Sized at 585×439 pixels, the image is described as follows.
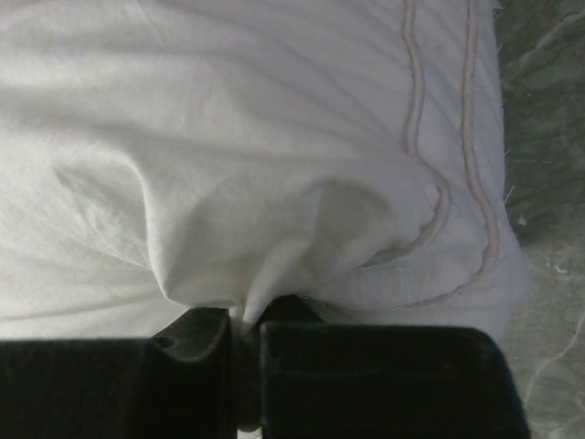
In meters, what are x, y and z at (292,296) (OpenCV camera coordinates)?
(0.000, 0.020, 0.102)

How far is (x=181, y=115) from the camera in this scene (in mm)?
116

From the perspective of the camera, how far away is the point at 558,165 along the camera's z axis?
232mm

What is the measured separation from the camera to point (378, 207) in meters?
0.109

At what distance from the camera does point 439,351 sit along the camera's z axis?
0.109 ft

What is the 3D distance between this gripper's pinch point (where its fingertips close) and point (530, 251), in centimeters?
19.0

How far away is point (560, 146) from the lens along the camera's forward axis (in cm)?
22.8

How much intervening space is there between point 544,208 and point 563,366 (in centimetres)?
10.3

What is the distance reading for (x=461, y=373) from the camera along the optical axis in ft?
0.105

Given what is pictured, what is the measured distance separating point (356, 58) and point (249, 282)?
0.253ft

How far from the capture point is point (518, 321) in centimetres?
26.7

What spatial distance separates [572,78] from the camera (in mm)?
217

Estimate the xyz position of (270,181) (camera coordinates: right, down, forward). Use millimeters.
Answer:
(-6, -10, 104)

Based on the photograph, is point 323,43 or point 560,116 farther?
point 560,116

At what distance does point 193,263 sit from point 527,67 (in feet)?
0.739

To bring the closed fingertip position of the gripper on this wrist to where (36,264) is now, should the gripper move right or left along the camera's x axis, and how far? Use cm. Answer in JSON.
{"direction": "left", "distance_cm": 9.0}

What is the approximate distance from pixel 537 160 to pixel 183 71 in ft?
0.703

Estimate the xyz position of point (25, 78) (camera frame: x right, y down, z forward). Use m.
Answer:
(-0.099, -0.052, 0.141)

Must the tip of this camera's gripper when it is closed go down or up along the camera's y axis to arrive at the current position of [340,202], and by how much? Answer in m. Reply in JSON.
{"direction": "up", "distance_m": 0.023}

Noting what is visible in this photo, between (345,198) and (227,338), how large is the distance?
0.164 feet

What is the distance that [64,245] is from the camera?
0.143 meters

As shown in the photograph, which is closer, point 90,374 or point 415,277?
point 90,374

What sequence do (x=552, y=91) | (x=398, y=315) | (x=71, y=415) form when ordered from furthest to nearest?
(x=552, y=91), (x=398, y=315), (x=71, y=415)

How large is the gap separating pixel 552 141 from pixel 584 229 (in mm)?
53

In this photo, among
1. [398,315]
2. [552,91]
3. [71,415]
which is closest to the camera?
[71,415]

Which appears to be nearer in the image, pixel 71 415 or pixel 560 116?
pixel 71 415

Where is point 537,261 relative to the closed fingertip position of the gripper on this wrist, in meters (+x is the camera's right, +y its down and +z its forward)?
(0.163, 0.008, 0.102)
